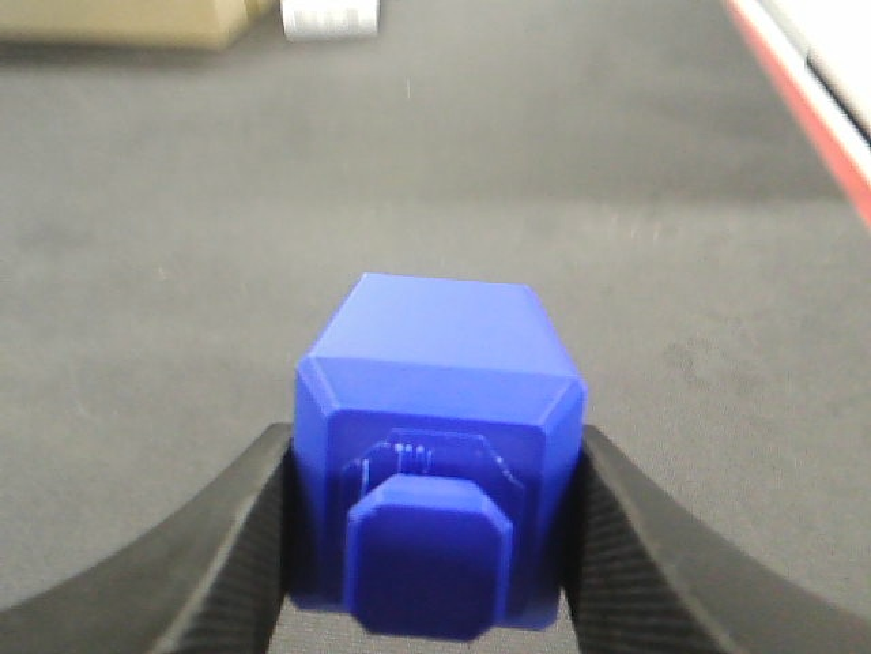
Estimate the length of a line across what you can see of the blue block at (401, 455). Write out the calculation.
Physical size ≈ 4.5 cm
Edges: (292, 447), (573, 468)
Size in pixels = sqrt((573 - 292)^2 + (468 - 447)^2) = 282 px
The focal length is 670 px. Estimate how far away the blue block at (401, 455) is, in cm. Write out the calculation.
Depth = focal length * physical size / size in pixels = 670 * 4.5 / 282 = 10.7 cm
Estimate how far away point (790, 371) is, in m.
0.469
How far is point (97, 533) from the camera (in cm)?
39.0
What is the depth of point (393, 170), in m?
0.703
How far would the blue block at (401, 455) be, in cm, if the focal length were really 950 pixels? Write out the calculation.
Depth = focal length * physical size / size in pixels = 950 * 4.5 / 282 = 15.2 cm
